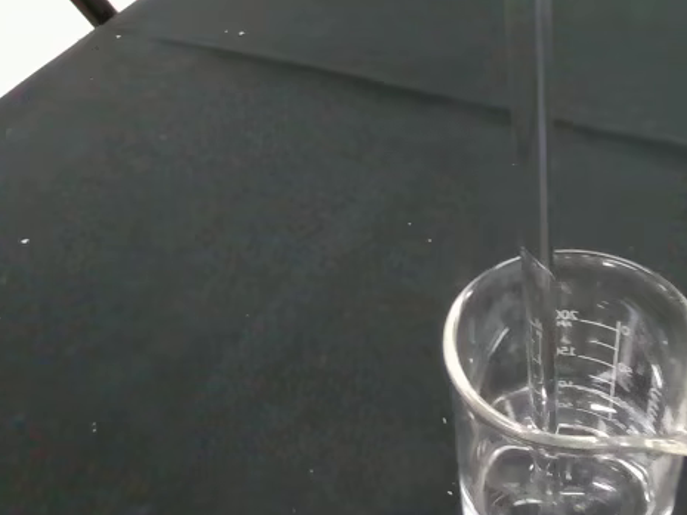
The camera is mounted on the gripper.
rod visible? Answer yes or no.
Yes

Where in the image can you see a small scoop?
I don't see any small scoop in this image.

